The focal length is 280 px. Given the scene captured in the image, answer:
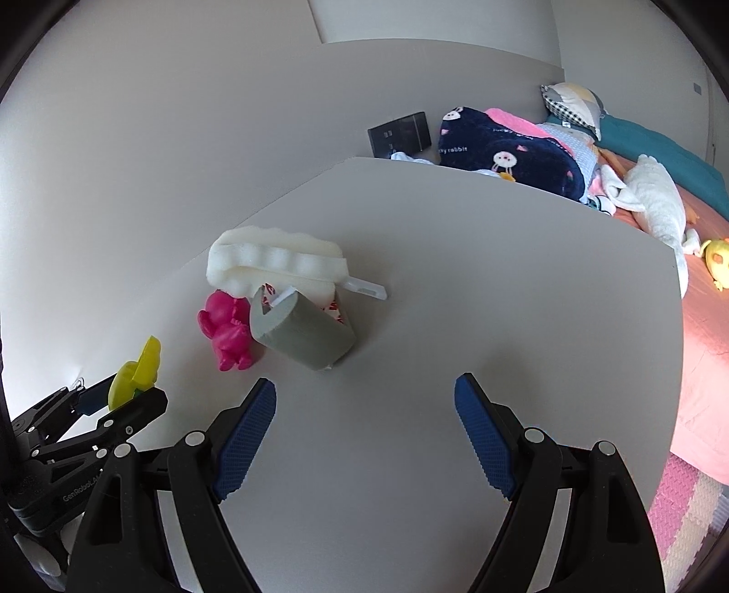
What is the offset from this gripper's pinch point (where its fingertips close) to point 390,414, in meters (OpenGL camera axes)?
(0.012, -0.019, -0.011)

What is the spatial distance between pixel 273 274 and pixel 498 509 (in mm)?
162

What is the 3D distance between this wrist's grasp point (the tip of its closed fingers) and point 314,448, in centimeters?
4.8

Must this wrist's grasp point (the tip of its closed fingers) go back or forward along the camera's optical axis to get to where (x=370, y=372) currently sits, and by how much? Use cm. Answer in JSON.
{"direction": "forward", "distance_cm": 3.0}

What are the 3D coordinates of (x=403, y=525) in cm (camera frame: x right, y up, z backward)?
(1.8, -9.9, -9.9)

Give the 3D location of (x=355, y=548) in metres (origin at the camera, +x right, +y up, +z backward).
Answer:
(-0.005, -0.112, -0.095)

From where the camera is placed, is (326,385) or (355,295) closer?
(326,385)

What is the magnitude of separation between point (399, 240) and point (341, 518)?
21.1 cm

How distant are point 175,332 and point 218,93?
0.297m

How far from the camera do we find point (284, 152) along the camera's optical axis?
1.155 ft

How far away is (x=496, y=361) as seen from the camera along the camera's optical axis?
144mm

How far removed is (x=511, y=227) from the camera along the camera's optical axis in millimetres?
218

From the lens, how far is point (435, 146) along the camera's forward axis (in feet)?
1.806

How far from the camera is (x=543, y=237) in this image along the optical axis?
0.201 m

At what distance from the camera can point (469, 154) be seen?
44.6cm

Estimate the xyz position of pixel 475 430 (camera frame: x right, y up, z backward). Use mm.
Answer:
(41, -45, -91)

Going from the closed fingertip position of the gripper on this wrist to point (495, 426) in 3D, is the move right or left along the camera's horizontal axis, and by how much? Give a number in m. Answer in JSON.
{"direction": "right", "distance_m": 0.041}

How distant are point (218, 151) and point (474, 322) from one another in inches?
13.96

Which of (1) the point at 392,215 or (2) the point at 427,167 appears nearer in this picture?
(1) the point at 392,215

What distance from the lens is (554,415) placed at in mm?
114

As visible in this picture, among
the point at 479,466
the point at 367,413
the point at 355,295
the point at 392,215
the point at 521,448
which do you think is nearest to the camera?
the point at 521,448

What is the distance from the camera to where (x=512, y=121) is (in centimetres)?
43.6

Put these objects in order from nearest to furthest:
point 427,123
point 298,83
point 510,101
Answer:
point 298,83
point 427,123
point 510,101

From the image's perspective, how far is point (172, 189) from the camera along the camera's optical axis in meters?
0.266

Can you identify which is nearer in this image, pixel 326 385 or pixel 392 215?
pixel 326 385

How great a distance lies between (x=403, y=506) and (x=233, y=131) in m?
0.416

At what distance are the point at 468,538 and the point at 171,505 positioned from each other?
0.179 metres
